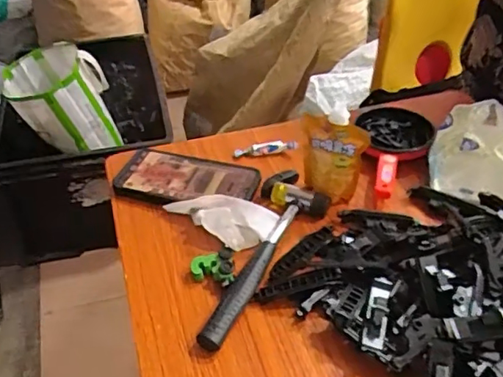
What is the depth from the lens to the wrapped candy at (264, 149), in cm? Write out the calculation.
Edges: (232, 154), (297, 145)
True size parallel to the image plane ≈ 8.1 cm
Size in pixels = √((297 - 232)² + (154 - 145)²) = 66 px
Focal length ≈ 560 px
Distance = focal length × true size / size in pixels = 560 × 8.1 / 66 = 68.7 cm
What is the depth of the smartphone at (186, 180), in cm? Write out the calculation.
Edges: (120, 169), (254, 194)
True size parallel to the image plane ≈ 15.7 cm
Size in pixels = √((254 - 120)² + (194 - 169)²) = 136 px
Distance = focal length × true size / size in pixels = 560 × 15.7 / 136 = 64.6 cm
